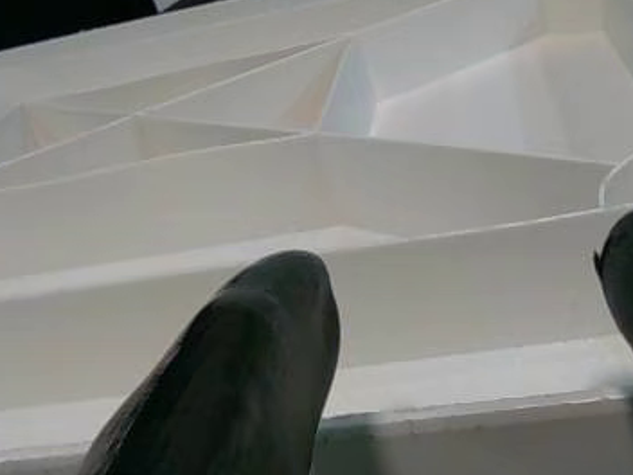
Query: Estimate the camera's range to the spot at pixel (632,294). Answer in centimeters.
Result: Roughly 9.0 cm from the viewpoint.
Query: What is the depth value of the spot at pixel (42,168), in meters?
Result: About 0.245 m.
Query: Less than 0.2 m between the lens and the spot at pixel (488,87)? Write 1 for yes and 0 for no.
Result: 0
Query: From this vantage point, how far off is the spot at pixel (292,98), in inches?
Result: 10.4 in, roughly.
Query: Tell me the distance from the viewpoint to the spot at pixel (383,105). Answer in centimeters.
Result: Roughly 28.3 cm from the viewpoint.
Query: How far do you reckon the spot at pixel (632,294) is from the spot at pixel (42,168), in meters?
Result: Looks like 0.202 m.
